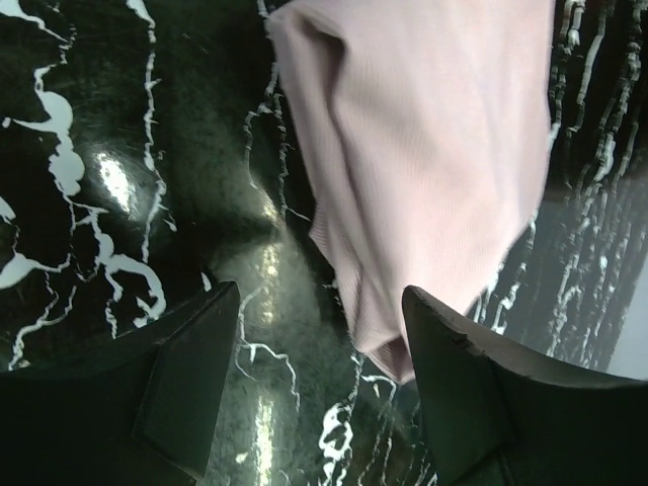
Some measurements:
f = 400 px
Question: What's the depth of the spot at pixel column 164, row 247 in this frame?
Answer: about 13.8 cm

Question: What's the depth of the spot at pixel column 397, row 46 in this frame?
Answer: about 11.3 cm

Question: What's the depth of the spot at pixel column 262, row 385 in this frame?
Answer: about 18.5 cm

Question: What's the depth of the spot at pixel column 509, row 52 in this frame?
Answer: about 17.2 cm

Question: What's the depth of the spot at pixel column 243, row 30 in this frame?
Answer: about 13.3 cm

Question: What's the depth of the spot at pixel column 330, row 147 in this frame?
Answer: about 12.7 cm

